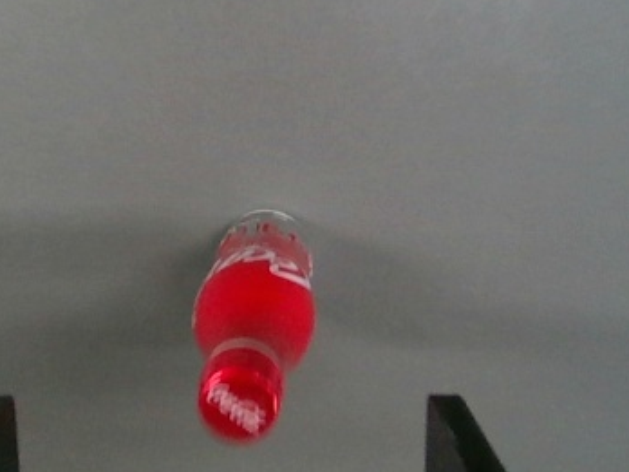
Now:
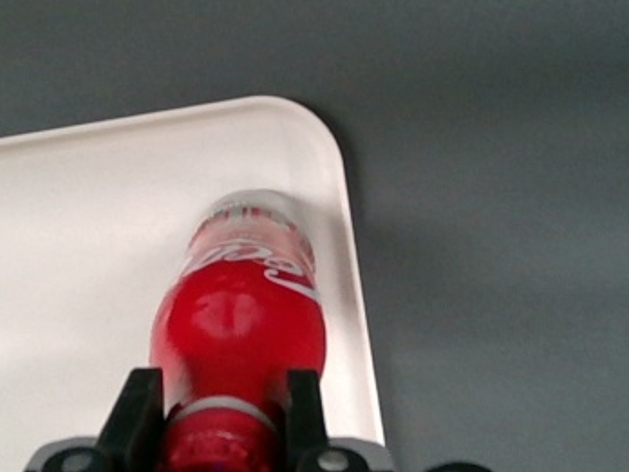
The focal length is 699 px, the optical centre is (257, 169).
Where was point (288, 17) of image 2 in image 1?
out of view
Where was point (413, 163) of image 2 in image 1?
out of view
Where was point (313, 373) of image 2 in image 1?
on the gripper
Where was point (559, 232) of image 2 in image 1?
out of view
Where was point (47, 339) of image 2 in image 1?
out of view
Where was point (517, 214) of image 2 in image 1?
out of view
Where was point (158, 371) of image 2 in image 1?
on the gripper
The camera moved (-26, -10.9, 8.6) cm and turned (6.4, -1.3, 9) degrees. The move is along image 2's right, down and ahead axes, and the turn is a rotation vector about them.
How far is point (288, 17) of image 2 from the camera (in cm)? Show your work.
In image 1: out of view, so can't triangulate
Depth by eye ≈ 30.4 cm
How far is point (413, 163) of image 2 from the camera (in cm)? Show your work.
In image 1: out of view, so can't triangulate
Depth by eye ≈ 30.3 cm
